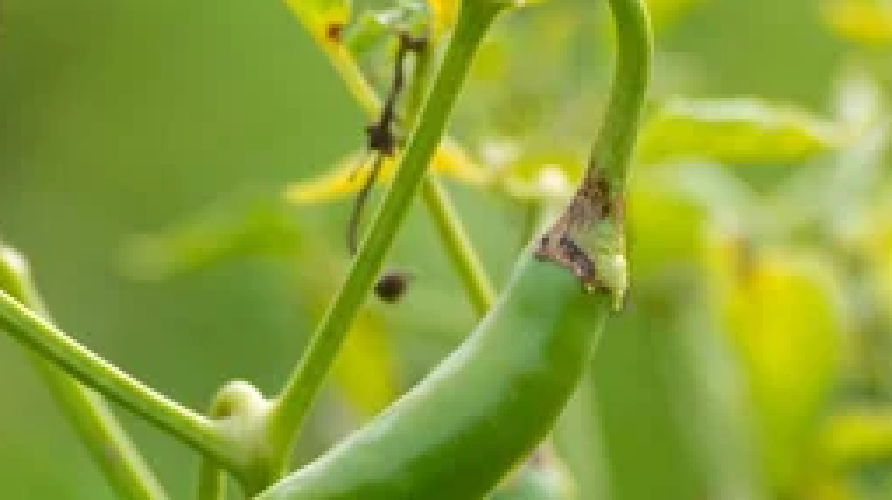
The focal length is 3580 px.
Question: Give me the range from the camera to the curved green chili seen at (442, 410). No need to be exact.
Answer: 31 cm

